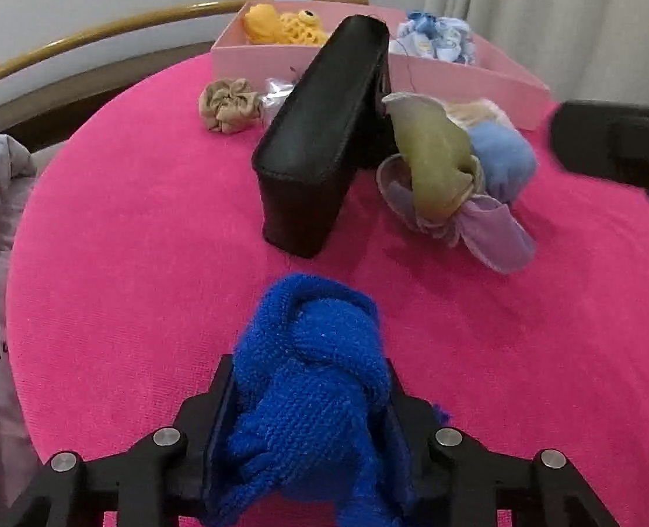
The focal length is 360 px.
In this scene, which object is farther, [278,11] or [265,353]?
[278,11]

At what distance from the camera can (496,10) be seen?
1044 mm

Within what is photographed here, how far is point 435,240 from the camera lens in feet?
0.68

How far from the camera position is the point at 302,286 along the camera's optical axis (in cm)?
10.7

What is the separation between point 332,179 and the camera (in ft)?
0.49

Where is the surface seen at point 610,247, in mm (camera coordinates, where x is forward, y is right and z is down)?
(234, 238, -15)

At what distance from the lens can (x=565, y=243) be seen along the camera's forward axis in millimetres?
226

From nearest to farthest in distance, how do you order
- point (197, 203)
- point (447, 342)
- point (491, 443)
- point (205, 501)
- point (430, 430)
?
point (205, 501), point (430, 430), point (491, 443), point (447, 342), point (197, 203)

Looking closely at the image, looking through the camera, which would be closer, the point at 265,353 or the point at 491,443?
the point at 265,353

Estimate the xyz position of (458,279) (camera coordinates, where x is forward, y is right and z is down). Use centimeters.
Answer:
(19.3, 7.4, 0.9)

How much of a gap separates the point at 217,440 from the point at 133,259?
0.464 ft

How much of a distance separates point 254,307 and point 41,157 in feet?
4.47

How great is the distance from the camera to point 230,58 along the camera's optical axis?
279mm

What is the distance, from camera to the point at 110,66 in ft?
3.52

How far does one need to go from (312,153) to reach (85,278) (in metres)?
0.14

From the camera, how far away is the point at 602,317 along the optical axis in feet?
0.61

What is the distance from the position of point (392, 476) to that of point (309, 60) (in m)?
0.31

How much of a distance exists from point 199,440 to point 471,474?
0.06 meters

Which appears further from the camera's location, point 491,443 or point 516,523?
point 491,443

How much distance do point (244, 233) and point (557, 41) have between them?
128.4 cm

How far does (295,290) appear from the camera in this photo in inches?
4.13

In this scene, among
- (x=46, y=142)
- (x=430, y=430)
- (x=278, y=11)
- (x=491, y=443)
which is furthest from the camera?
(x=46, y=142)

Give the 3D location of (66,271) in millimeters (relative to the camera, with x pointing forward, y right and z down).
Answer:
(171, -147, 4)
